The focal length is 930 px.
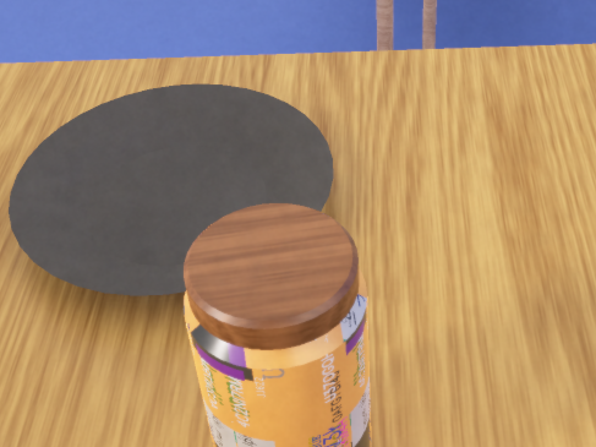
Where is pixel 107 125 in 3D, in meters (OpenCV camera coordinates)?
(-0.125, -0.064, 0.605)

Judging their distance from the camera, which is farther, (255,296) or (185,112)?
(185,112)

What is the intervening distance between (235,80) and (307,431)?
36.8 centimetres

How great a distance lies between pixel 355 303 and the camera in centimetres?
33.5

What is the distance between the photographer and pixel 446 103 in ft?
2.053

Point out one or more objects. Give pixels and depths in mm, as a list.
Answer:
- jar (282, 353): 320 mm
- plate (159, 181): 579 mm

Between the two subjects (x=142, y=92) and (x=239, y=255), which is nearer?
(x=239, y=255)

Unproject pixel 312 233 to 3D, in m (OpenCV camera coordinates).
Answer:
(0.005, 0.004, 0.339)

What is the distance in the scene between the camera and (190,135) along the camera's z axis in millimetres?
608

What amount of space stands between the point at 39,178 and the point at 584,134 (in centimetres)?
34.3

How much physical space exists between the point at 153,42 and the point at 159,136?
1.578 m

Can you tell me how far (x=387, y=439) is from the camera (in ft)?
1.427

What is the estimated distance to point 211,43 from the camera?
6.901 ft

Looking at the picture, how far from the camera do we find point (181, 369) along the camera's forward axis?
0.474 meters

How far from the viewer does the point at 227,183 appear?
574 mm

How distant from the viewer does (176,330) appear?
493 mm

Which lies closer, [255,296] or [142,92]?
[255,296]

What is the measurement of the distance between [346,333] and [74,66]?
1.440 feet
